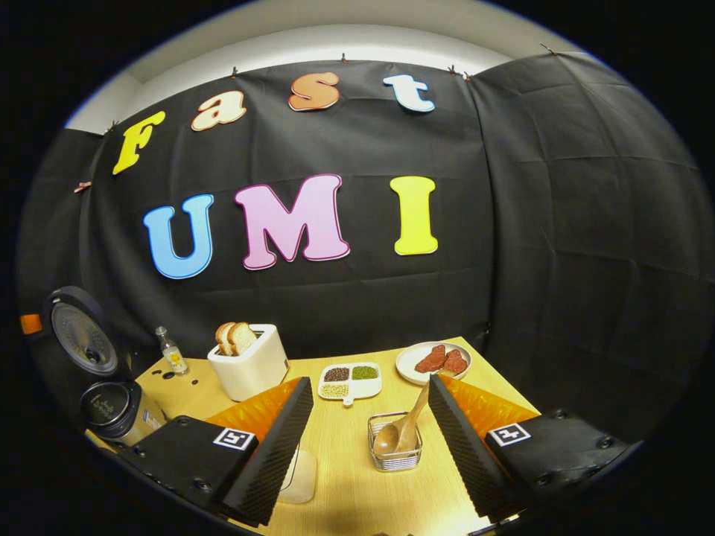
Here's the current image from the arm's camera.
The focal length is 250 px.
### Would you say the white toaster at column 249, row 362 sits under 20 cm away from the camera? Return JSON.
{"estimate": false}

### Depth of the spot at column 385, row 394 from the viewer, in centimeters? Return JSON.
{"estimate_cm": 49}

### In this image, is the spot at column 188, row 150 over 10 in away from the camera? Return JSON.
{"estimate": true}

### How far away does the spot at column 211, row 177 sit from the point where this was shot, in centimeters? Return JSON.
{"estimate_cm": 65}

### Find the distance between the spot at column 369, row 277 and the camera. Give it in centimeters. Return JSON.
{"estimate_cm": 82}

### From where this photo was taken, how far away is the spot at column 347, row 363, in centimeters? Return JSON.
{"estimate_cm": 64}

